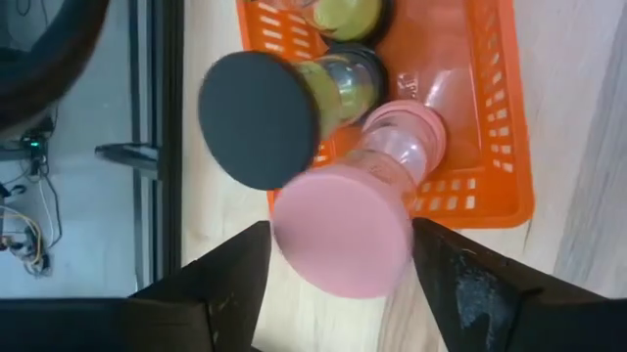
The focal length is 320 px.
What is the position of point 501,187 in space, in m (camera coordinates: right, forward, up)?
(0.076, 0.128, -0.003)

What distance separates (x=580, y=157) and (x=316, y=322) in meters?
0.184

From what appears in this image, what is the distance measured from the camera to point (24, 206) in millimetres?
2598

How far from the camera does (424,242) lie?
0.094 m

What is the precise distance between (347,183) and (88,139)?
2440mm

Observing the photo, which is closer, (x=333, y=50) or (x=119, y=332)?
(x=119, y=332)

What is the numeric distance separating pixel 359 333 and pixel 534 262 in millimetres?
115

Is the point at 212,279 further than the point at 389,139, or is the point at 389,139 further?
the point at 389,139

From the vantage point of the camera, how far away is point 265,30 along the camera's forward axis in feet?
0.534

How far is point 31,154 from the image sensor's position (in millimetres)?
2372

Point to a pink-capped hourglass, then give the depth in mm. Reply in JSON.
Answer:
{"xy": [367, 186], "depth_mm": 91}

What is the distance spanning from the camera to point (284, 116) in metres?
0.101

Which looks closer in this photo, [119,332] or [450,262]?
[119,332]

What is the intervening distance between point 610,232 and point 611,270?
0.018 meters

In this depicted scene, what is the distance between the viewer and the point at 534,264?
0.157 metres

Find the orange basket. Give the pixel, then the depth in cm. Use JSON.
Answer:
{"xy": [490, 147], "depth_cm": 15.0}

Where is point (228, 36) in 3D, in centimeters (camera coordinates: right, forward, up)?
(-6.4, 23.2, 10.5)

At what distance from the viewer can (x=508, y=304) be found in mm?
61

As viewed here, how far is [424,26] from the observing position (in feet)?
0.544
